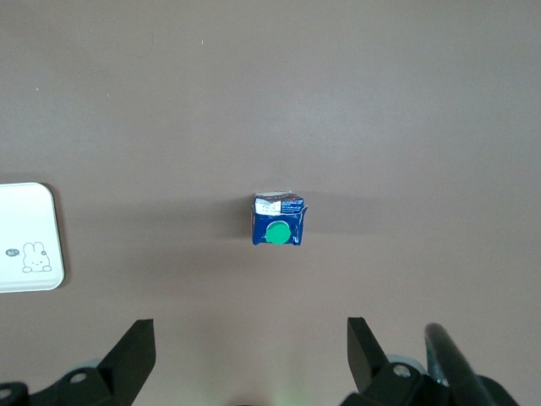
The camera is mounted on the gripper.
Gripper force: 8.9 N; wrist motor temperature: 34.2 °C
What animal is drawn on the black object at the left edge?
The object at the left edge is white, not black, and the drawing on it looks like a bunny.

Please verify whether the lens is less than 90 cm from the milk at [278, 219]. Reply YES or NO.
YES

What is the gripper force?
8.9 N

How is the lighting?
The lighting is soft and somewhat dim, with faint shadows on both sides of the small carton.

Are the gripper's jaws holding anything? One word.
No

